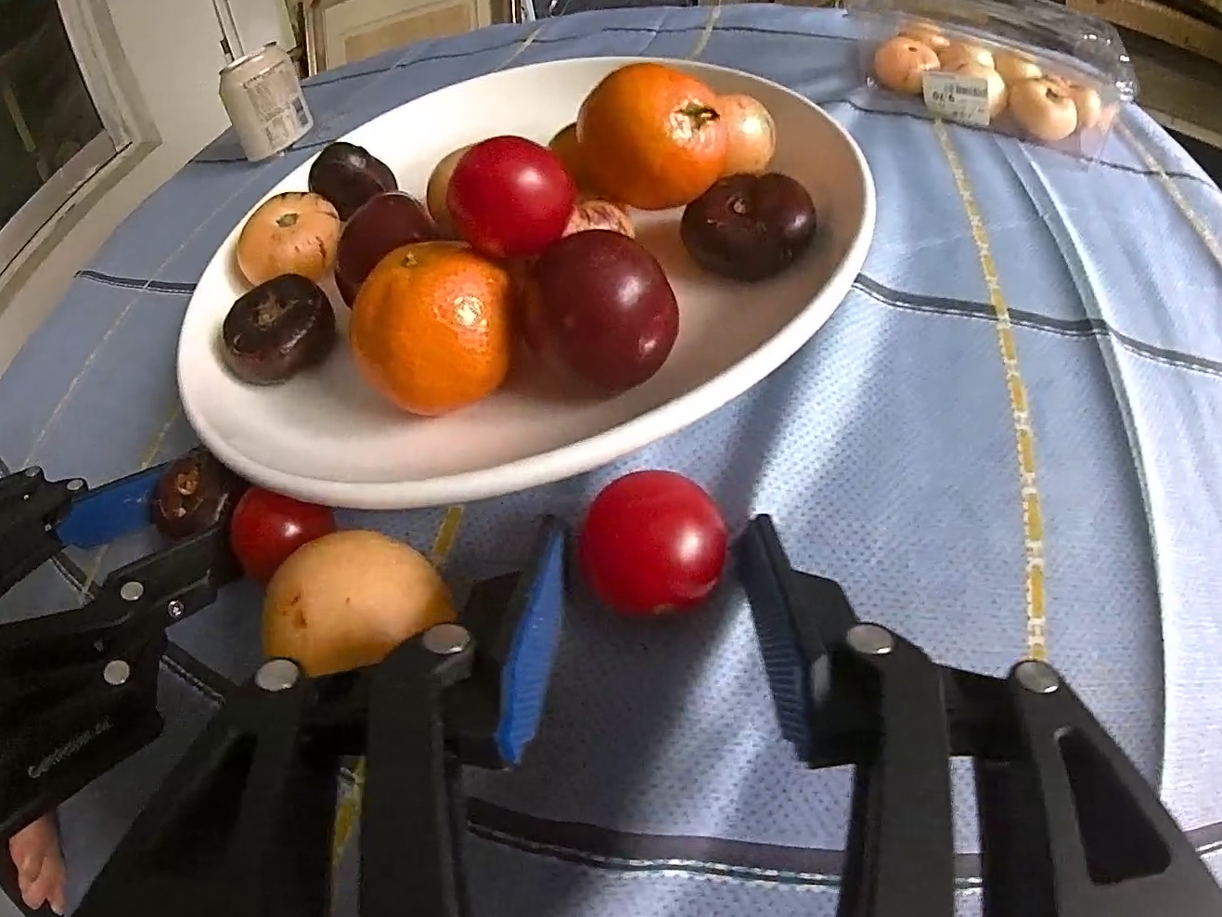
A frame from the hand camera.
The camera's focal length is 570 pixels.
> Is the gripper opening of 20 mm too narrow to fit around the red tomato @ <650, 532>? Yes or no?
yes
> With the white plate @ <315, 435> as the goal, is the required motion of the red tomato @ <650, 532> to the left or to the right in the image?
left
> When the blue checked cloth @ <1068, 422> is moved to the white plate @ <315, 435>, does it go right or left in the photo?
left
